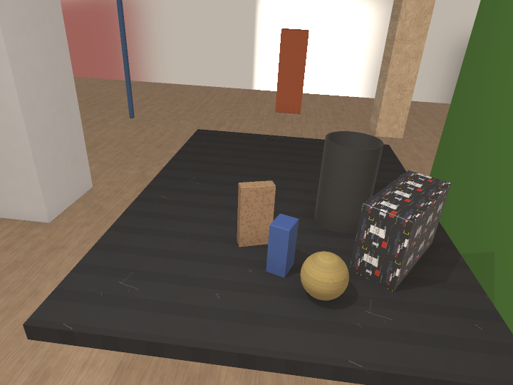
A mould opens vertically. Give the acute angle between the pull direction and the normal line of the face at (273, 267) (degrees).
90
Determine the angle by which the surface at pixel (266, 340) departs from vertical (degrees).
90
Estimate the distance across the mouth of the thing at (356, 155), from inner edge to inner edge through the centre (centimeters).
9.4
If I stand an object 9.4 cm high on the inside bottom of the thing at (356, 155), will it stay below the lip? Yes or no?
Yes
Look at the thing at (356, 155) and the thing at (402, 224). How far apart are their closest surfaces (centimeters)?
3.9
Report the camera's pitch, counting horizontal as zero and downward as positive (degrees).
27
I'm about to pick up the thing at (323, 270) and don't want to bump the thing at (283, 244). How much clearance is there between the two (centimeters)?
2.6
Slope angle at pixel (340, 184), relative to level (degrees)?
90
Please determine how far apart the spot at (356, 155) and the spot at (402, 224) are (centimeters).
15.6
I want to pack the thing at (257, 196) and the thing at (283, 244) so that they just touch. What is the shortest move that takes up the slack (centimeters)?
4.1
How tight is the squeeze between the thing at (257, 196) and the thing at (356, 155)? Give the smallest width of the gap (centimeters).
11.2
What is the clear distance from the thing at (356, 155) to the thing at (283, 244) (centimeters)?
13.1
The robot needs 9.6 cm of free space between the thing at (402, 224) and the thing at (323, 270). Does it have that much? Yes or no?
No
